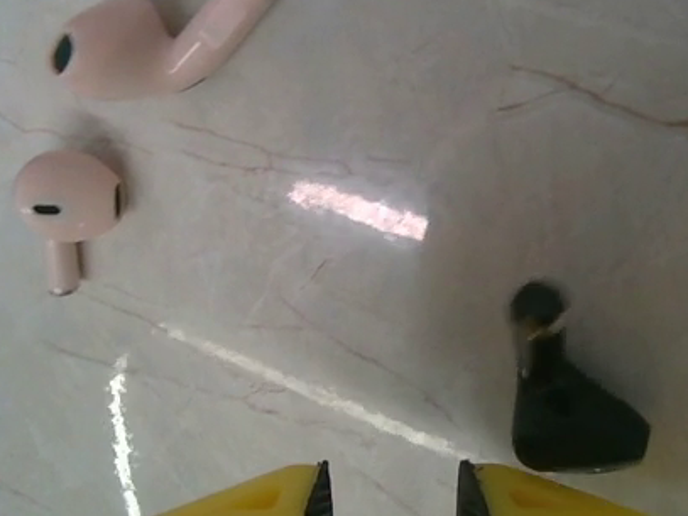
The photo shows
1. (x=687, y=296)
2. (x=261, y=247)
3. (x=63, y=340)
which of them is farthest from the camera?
(x=63, y=340)

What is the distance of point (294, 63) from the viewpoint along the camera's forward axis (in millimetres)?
87

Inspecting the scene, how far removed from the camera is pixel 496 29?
73 millimetres

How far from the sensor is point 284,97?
0.296 ft

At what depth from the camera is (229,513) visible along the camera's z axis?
0.249ft

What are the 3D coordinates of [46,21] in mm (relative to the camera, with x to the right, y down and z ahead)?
(-47, -37, 107)

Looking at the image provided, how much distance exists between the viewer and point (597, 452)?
81mm

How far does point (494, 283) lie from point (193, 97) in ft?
0.17

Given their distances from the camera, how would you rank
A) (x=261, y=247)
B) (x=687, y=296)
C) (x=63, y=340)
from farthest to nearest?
(x=63, y=340), (x=261, y=247), (x=687, y=296)

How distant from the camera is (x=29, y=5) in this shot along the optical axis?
0.11 metres

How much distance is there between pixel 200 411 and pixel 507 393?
64 millimetres

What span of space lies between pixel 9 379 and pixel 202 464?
0.06 meters

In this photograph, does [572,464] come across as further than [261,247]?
No

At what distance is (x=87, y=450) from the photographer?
0.16 m

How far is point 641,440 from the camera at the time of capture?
3.15 inches

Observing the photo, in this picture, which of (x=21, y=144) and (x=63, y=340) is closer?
(x=21, y=144)

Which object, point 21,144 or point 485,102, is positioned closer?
point 485,102

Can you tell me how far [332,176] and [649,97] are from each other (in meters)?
0.04

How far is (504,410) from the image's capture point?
9.4 cm

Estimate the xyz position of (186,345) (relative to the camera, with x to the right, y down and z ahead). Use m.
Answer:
(-0.029, 0.016, 0.124)

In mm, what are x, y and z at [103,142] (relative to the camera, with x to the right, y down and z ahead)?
(-40, -19, 112)

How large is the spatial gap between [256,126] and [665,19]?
5.4cm

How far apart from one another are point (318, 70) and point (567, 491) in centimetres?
6.1
